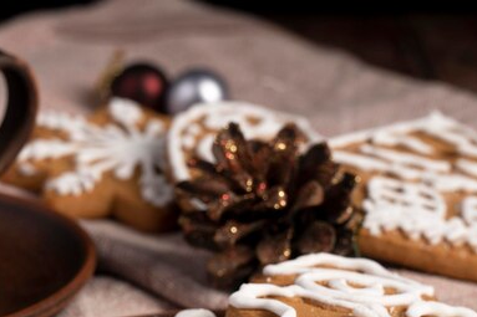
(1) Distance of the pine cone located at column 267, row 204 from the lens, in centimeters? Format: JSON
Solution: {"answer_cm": 55.5}
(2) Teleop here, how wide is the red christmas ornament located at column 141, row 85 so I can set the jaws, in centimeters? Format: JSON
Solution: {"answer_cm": 2.2}
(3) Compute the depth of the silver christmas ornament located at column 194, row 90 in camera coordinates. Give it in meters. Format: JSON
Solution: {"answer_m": 0.738}
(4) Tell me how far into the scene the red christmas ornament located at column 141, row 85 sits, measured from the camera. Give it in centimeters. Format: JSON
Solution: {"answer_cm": 74.0}
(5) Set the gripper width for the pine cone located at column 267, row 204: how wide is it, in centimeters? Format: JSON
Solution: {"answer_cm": 5.4}
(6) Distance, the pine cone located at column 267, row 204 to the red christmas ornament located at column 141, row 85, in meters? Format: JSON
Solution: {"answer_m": 0.197}
